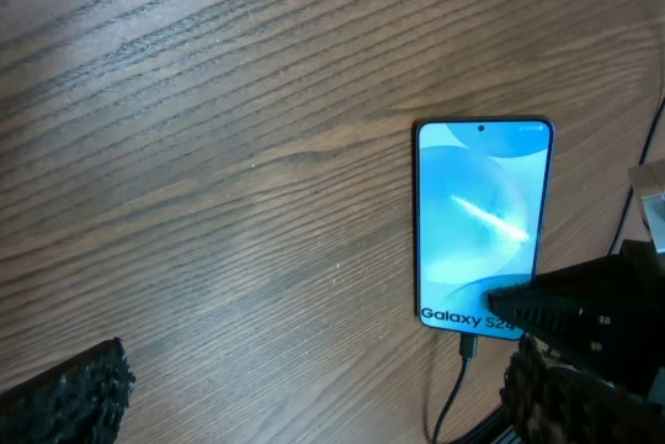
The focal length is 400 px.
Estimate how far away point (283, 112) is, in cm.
20.0
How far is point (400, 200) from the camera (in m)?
0.262
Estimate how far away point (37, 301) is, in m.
0.169
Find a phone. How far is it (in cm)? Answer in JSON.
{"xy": [482, 156], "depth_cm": 23.8}
